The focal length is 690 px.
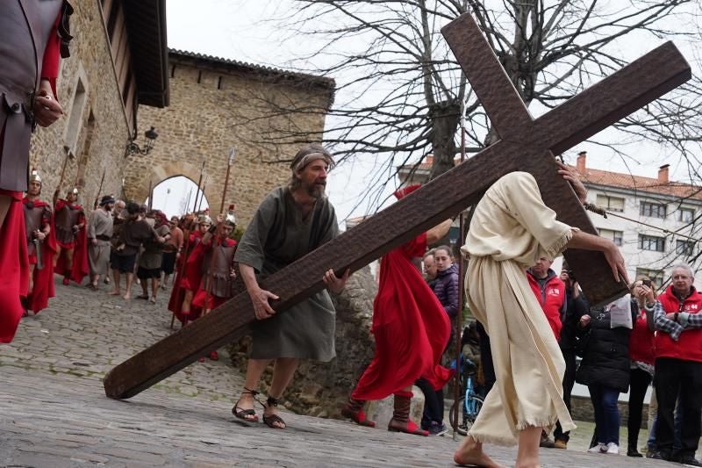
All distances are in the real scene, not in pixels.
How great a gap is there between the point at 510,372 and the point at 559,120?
1172 millimetres

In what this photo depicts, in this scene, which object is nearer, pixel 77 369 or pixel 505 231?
pixel 505 231

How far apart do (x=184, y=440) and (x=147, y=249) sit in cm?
1124

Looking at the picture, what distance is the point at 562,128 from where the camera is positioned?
318 centimetres

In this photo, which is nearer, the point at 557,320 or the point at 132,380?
the point at 132,380

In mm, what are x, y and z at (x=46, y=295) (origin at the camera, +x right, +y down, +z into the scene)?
(-3802, 766, 8633)

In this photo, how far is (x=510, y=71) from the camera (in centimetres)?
1119

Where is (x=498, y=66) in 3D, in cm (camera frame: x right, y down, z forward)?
(72, -82, 338)

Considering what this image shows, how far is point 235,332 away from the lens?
12.4ft

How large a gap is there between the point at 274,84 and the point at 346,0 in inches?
74.6

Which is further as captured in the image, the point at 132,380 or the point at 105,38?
the point at 105,38

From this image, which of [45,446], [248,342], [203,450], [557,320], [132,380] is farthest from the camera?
[248,342]

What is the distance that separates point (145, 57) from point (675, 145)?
53.5ft

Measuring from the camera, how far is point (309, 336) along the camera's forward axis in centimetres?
414

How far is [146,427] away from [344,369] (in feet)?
16.2

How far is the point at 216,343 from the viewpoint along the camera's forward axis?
3797 mm

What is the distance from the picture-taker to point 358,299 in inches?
314

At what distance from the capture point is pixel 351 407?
19.5ft

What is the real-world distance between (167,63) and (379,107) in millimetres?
11666

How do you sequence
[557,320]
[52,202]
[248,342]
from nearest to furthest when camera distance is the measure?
[557,320] → [248,342] → [52,202]

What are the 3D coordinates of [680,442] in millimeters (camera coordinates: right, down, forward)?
(3028, 1911, 6363)

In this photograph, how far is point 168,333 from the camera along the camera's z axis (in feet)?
33.4

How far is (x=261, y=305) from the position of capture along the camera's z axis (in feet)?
12.1
